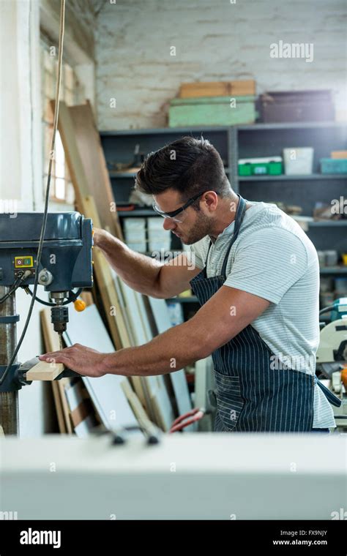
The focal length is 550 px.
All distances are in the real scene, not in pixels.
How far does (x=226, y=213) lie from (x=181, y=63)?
135 inches

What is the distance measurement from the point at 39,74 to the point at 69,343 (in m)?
1.51

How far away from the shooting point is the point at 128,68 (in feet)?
15.4

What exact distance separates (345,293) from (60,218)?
11.4 ft

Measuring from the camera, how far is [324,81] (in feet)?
15.1

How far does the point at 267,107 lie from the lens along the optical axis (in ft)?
14.2

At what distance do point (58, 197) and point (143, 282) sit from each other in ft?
6.70

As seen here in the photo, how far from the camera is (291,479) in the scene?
38cm

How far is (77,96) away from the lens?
178 inches

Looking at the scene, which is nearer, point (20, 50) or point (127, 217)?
point (20, 50)

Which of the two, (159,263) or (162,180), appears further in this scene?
(159,263)

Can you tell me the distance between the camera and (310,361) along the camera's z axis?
5.10 feet

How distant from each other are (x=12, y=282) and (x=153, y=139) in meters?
3.62

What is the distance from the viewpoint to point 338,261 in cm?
452

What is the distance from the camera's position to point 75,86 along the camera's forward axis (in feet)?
14.8

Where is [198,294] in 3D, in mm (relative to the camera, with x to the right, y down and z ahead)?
(80, 52, 1742)

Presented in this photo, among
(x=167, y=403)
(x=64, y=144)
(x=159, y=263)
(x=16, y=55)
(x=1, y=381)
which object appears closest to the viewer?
(x=1, y=381)

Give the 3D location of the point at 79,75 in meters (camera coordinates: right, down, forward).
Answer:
(-0.78, -1.68, 4.55)

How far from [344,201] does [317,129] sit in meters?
0.65

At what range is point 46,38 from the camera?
3.65m

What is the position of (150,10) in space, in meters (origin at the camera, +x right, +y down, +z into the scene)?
(-0.20, -2.27, 4.63)

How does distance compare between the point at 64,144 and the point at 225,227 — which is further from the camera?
the point at 64,144

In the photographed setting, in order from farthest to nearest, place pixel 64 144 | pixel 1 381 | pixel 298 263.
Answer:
pixel 64 144 → pixel 298 263 → pixel 1 381
